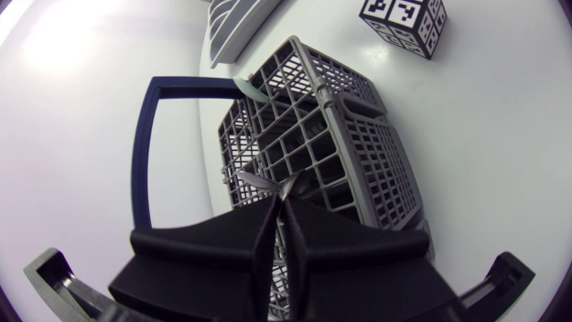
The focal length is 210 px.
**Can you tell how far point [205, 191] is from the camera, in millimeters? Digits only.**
610

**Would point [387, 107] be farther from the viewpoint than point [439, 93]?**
yep

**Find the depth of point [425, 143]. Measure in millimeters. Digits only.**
168

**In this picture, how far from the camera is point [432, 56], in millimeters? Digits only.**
149

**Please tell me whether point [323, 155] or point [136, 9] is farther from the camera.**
point [136, 9]

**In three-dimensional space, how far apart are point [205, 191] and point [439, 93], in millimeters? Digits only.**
628

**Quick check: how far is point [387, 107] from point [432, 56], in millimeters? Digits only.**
77

